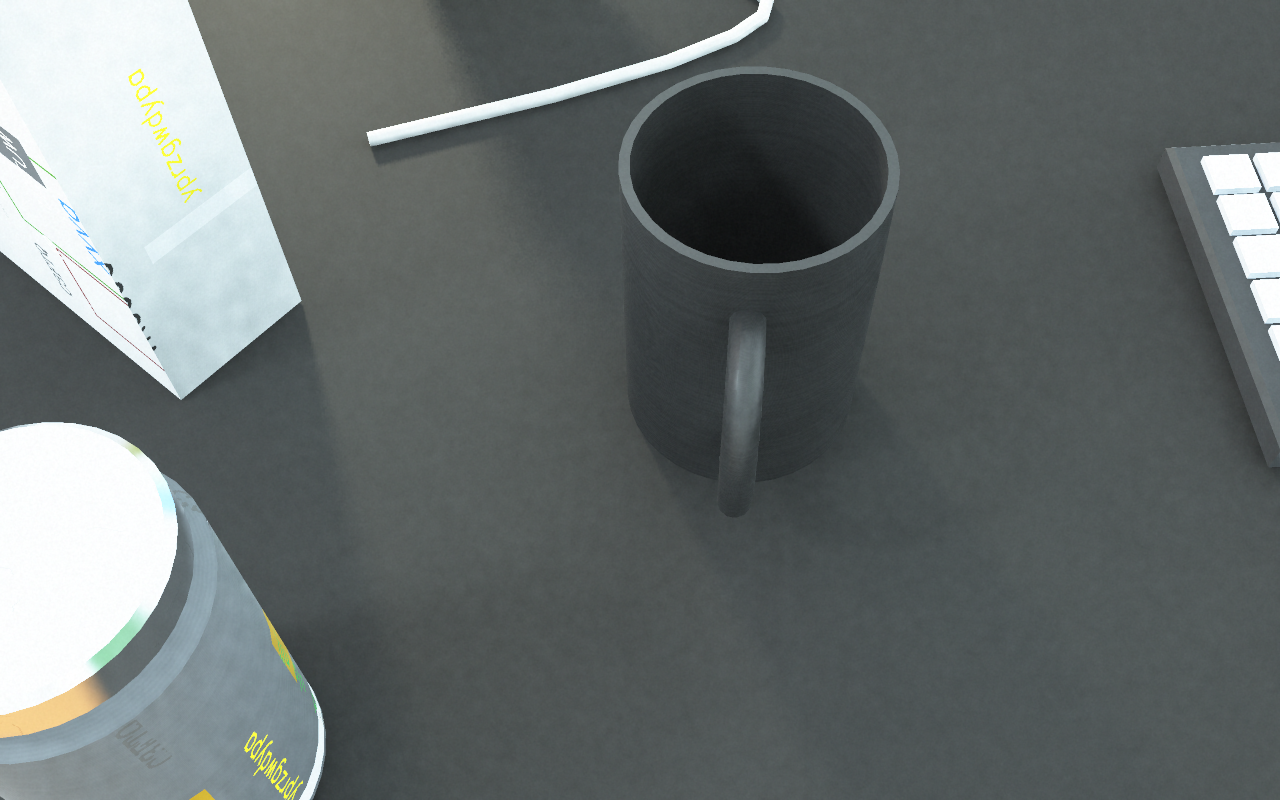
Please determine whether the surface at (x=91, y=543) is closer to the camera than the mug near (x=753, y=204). yes
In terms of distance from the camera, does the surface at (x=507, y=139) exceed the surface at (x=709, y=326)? yes
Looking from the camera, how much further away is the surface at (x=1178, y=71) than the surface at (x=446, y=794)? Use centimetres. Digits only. 15.3
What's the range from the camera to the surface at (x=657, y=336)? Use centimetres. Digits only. 36.9
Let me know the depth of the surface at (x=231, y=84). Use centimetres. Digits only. 51.9
